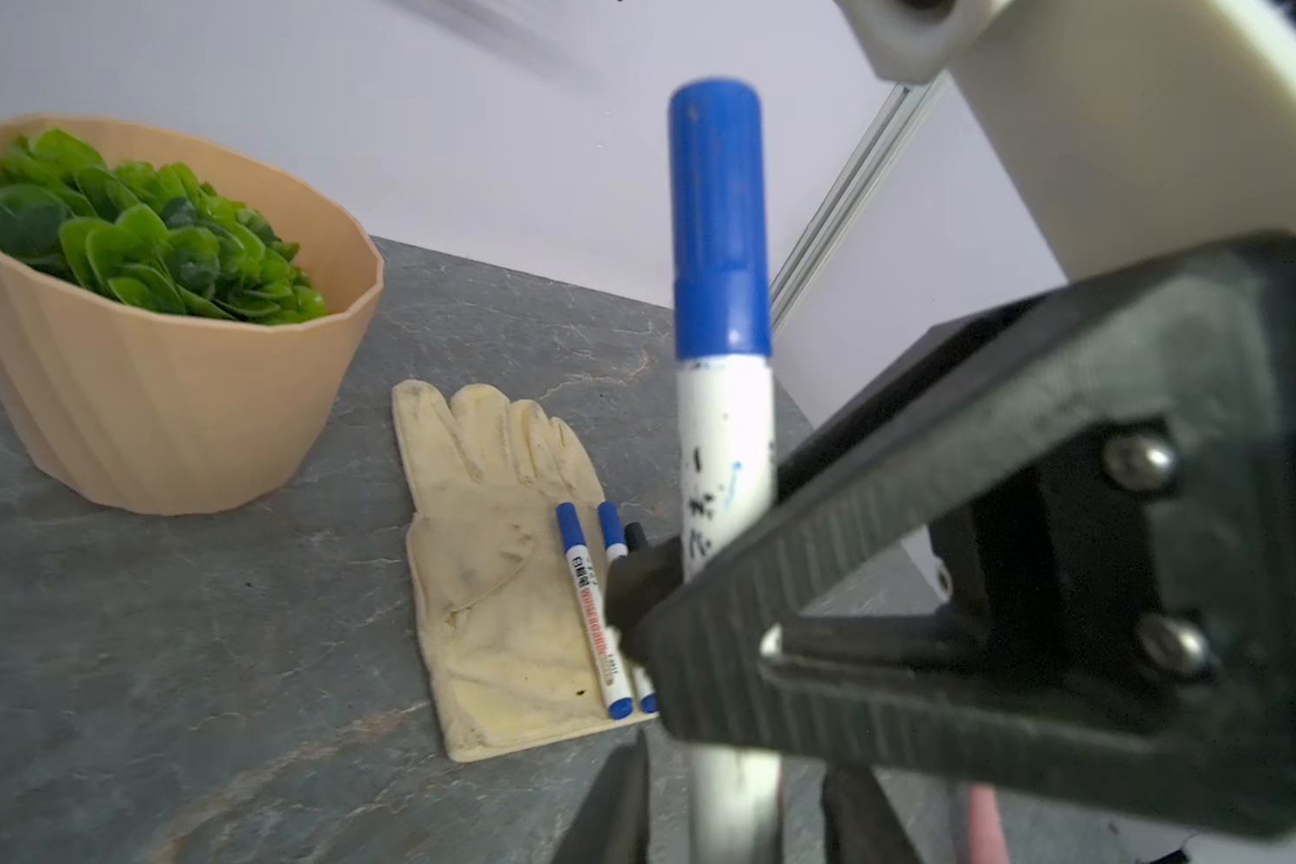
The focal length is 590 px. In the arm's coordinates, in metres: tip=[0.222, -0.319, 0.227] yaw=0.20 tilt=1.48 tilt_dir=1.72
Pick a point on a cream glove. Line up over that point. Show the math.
Cream glove: pixel (489, 561)
Where the gripper would land: (717, 784)
Offset right in the image ≈ -0.036 m
Offset up in the image ≈ 0.202 m
Image right, in the arm's axes = (cos(yaw), sin(yaw)) = (cos(0.20), sin(0.20)) = (0.980, 0.199)
Image up, in the arm's axes = (-sin(yaw), cos(yaw)) = (-0.199, 0.980)
Move = offset right · image right + offset up · image up = -0.036 · (0.980, 0.199) + 0.202 · (-0.199, 0.980) = (-0.075, 0.191) m
New position = tip + move = (0.222, -0.319) + (-0.075, 0.191) = (0.147, -0.128) m
Length of the move = √((-0.075)² + 0.191²) = 0.205 m
Already lined up (within 0.02 m)? 0.205 ≥ 0.02, so no
